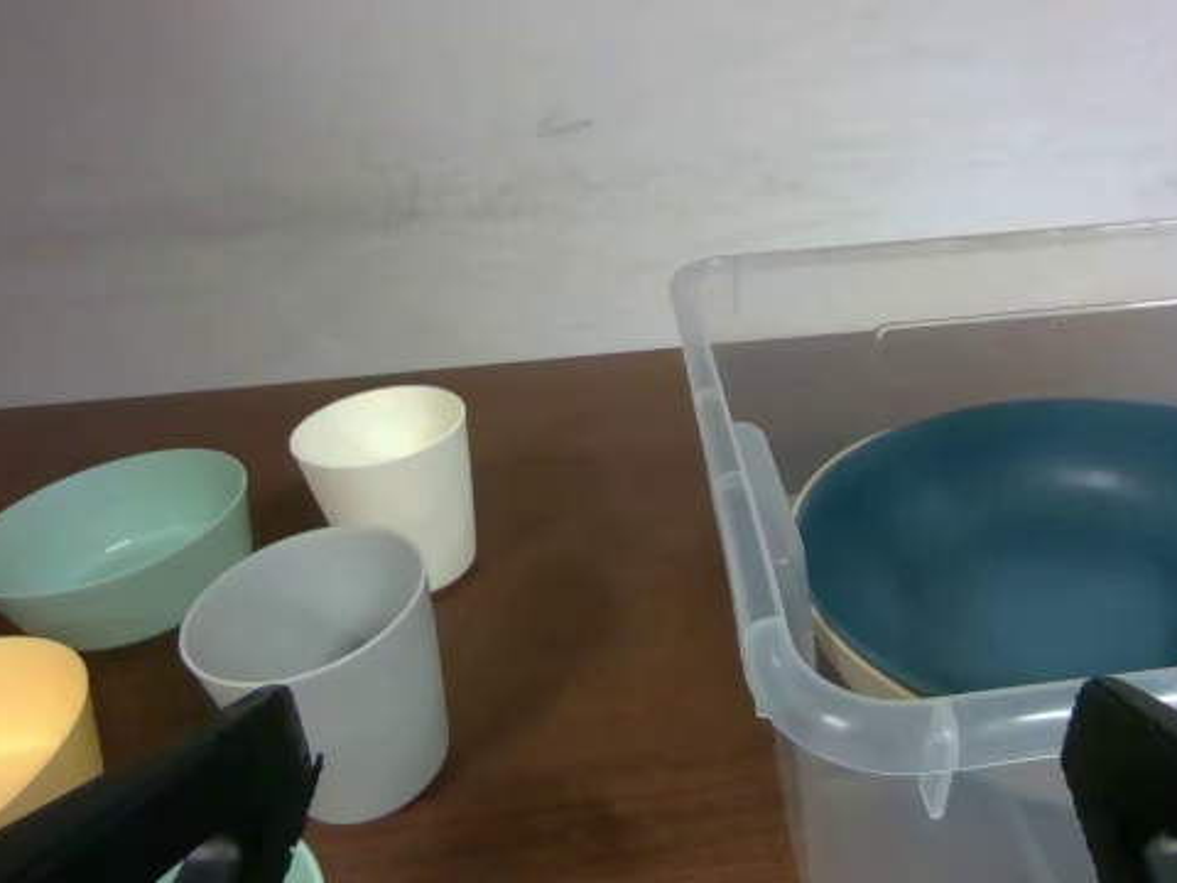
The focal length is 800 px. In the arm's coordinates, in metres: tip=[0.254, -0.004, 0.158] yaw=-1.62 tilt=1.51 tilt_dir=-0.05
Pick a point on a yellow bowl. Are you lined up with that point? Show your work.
Yellow bowl: pixel (3, 744)
Where the gripper would land if it went straight down: below the picture
Offset right in the picture ≈ -0.279 m
Offset up in the picture ≈ 0.143 m
Picture right, in the arm's axes = (cos(yaw), sin(yaw)) = (cos(-1.62), sin(-1.62)) = (-0.049, -0.999)
Picture up, in the arm's axes = (-sin(yaw), cos(yaw)) = (0.999, -0.049)
Move = offset right × picture right + offset up × picture up = -0.279 × (-0.049, -0.999) + 0.143 × (0.999, -0.049) = (0.157, 0.272) m
Target = tip + move = (0.254, -0.004) + (0.157, 0.272) = (0.411, 0.268) m
Length of the move = √(0.157² + 0.272²) = 0.314 m
Lined up (within 0.02 m)? 0.314 ≥ 0.02, so no
